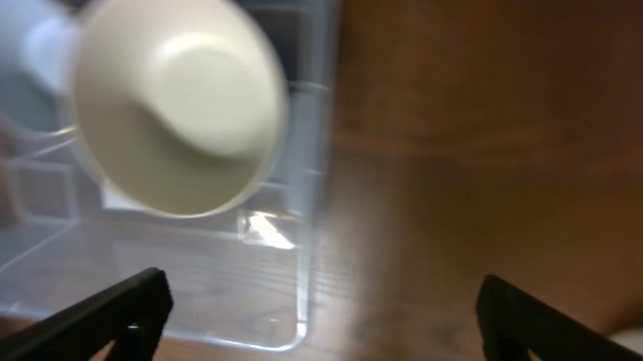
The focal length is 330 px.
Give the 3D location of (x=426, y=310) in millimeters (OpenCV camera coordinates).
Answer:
(120, 146, 360)

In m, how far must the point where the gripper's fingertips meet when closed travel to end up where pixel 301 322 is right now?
0.32

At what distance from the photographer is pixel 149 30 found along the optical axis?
0.24 metres

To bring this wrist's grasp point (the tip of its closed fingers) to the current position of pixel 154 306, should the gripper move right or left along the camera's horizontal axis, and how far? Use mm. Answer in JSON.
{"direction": "left", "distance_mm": 45}

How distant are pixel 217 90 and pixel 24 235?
333 mm

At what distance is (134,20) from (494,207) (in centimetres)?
34.8

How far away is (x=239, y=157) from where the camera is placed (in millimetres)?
297

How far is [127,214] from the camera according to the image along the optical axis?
1.229ft

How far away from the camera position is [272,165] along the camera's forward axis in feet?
1.10

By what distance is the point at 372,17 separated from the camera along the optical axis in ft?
0.95

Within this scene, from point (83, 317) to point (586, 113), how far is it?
1.231 feet

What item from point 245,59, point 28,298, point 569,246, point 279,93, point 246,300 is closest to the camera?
point 279,93

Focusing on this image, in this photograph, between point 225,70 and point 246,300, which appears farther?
point 246,300

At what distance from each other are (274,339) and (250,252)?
119 millimetres

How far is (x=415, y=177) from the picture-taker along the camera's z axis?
0.32m

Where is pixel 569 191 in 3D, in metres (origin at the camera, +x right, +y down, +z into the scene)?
(0.239, 0.011, 0.308)

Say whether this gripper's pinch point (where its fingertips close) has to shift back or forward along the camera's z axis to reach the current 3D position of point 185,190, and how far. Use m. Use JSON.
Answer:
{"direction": "forward", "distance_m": 0.184}

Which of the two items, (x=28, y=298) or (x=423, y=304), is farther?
(x=28, y=298)

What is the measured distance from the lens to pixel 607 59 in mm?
277

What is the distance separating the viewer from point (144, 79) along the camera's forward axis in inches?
10.74

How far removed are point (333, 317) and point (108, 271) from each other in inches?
11.12

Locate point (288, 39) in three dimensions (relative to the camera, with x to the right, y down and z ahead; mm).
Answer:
(-28, -130, 303)

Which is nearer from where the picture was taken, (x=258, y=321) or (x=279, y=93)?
(x=279, y=93)

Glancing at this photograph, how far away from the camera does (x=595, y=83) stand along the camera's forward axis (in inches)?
11.13

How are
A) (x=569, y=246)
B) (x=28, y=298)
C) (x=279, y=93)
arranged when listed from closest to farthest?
(x=279, y=93)
(x=569, y=246)
(x=28, y=298)

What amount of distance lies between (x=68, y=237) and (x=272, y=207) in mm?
263

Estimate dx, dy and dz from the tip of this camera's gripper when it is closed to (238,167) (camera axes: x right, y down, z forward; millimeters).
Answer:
(-71, -45, 196)
